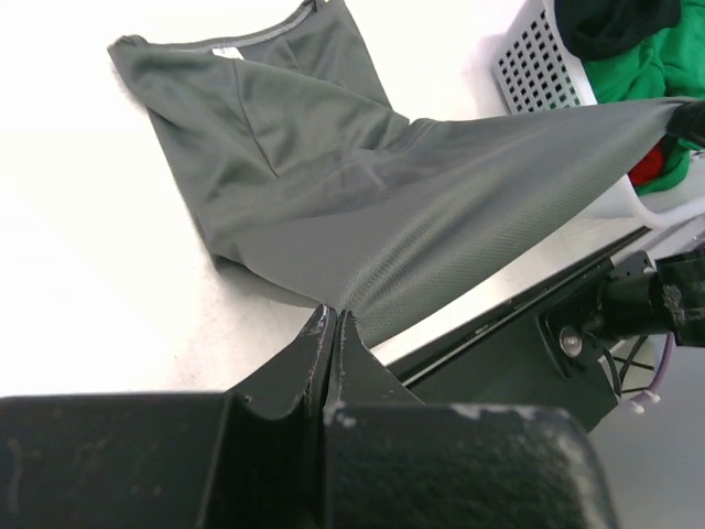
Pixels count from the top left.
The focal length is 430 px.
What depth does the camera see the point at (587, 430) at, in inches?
16.5in
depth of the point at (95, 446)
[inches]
1.2in
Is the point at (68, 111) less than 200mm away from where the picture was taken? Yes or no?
no
